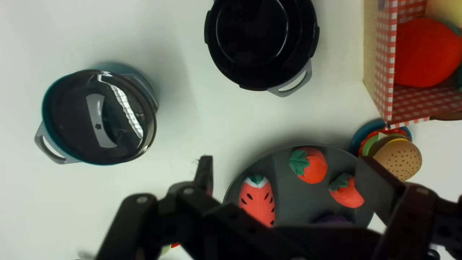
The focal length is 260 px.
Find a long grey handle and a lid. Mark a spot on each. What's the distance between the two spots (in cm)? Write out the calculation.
Long grey handle: at (284, 93), depth ≈ 30.1 cm
Lid: at (98, 110), depth ≈ 27.4 cm
Difference in the image plane ≈ 19.9 cm
Depth difference = 30.1 − 27.4 = 2.7 cm
Distance = √(difference in the image plane² + depth difference²) = √(19.9² + 2.7²) = 20.1 cm
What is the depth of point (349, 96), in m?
0.388
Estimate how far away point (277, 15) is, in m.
0.332
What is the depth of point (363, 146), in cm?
40.3
